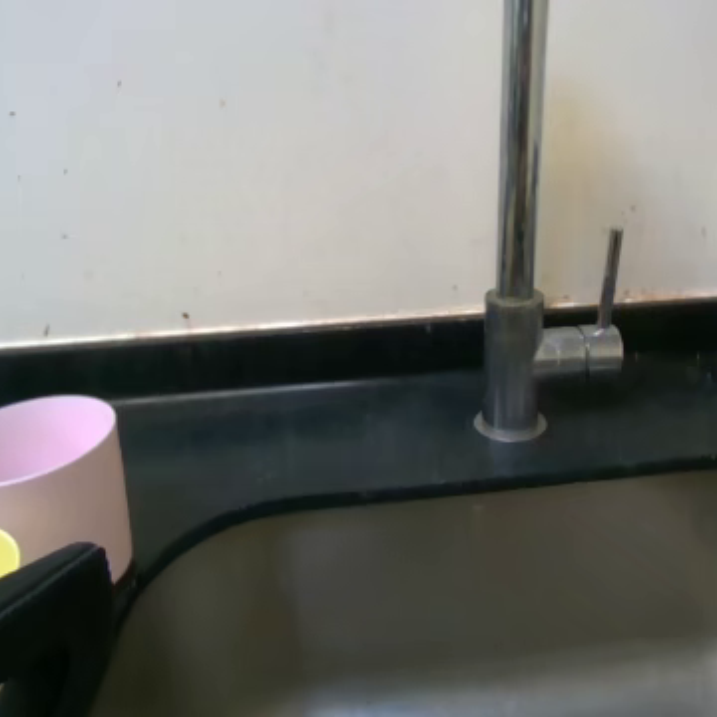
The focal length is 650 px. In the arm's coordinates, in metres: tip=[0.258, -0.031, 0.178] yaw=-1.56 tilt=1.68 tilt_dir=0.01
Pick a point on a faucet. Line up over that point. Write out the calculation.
Faucet: at (514, 220)
Spot straight below the gripper: below the image
Gap right in the image ≈ 0.024 m
Gap up in the image ≈ 0.267 m
Image right, in the arm's axes = (cos(yaw), sin(yaw)) = (cos(-1.56), sin(-1.56)) = (0.011, -1.000)
Image up, in the arm's axes = (-sin(yaw), cos(yaw)) = (1.000, 0.011)
Move = gap right × image right + gap up × image up = 0.024 × (0.011, -1.000) + 0.267 × (1.000, 0.011) = (0.267, -0.021) m
Goal = tip + move = (0.258, -0.031) + (0.267, -0.021) = (0.525, -0.052) m
Length of the move = √(0.267² + (-0.021)²) = 0.268 m
Lined up to begin with (within 0.02 m)? 0.268 ≥ 0.02, so no
